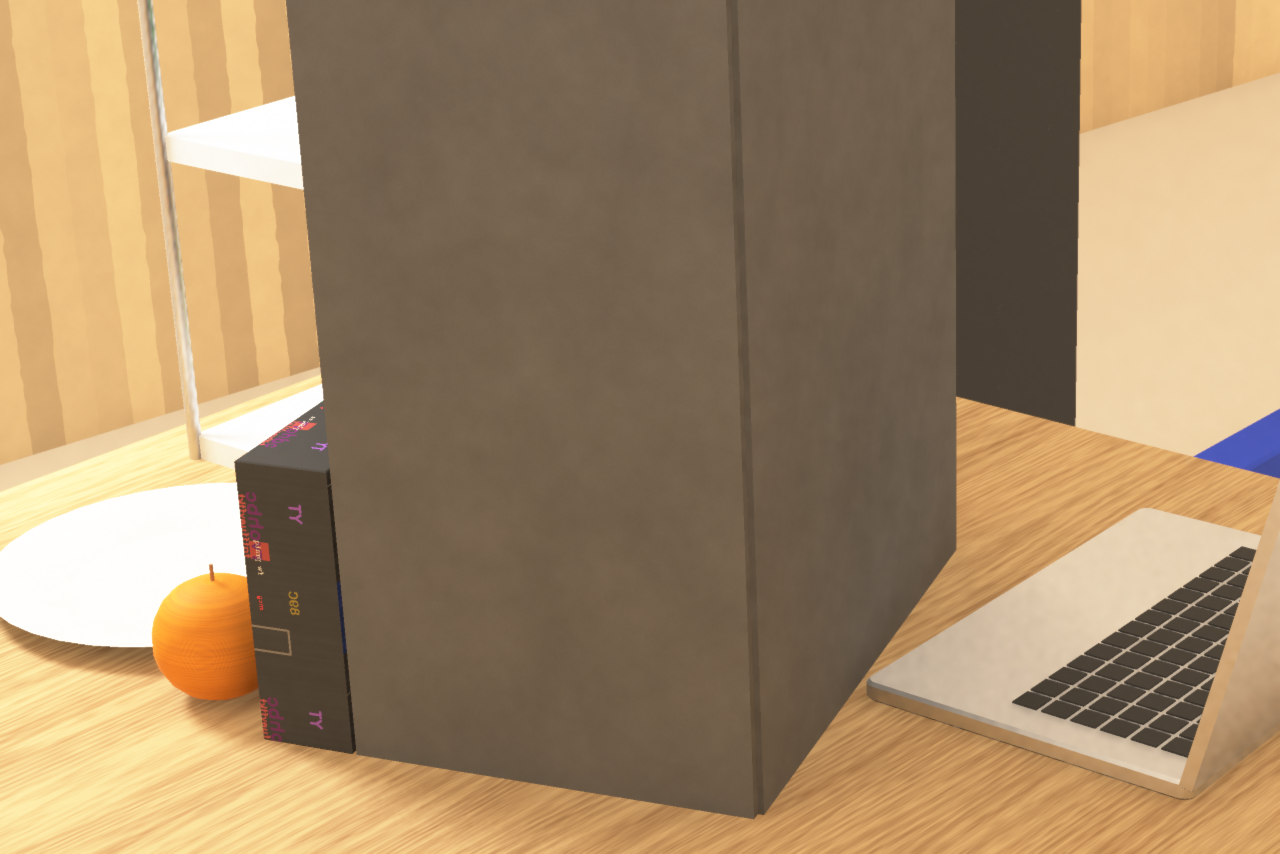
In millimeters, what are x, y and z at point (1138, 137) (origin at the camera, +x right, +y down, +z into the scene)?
(1088, -632, 5810)

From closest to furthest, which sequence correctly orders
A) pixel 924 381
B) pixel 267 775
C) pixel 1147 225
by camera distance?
pixel 267 775 < pixel 924 381 < pixel 1147 225

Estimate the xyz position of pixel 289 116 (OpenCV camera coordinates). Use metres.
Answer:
(-0.249, -0.220, 1.888)

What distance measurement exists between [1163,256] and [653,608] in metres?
3.779

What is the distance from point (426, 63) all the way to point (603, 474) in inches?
8.97

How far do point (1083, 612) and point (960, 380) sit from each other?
1863 mm

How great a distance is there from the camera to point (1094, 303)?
4.776 metres

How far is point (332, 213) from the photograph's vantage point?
1379mm

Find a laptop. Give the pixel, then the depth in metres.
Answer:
[1119, 655], 1.544 metres

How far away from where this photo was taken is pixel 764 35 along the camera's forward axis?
51.03 inches

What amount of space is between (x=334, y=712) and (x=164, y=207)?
0.516 meters

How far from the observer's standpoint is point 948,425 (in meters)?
1.678

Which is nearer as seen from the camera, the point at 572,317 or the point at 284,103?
the point at 572,317

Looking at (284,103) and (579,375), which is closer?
(579,375)

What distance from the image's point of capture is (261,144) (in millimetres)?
1819

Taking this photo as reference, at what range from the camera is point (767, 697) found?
139.9 cm

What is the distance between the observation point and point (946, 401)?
1668mm

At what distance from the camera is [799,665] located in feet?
4.739
